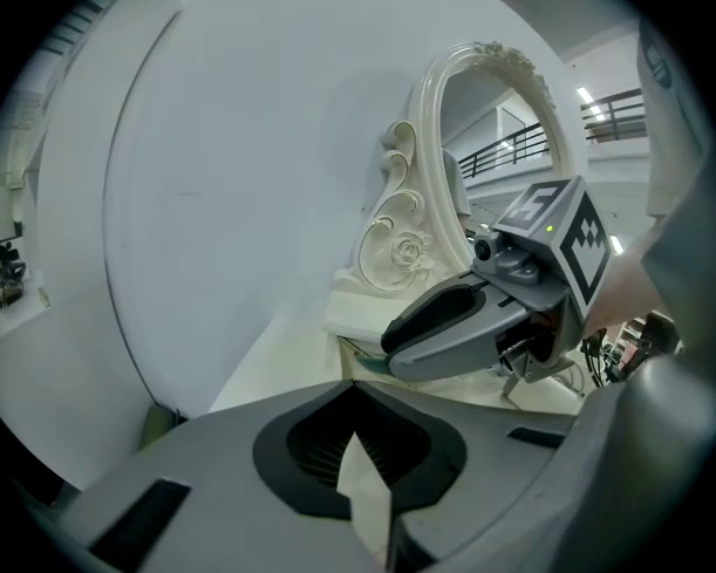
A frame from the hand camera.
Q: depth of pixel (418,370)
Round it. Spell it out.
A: Four inches
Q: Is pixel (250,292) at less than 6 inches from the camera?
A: No
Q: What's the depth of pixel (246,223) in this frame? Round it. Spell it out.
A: Twelve inches
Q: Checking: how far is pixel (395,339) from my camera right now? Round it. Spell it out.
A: Six inches
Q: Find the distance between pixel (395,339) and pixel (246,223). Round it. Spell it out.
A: Fourteen inches
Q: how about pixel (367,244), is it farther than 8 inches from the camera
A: Yes
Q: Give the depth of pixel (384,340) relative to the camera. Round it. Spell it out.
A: Six inches
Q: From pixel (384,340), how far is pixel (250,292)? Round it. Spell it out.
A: Thirteen inches
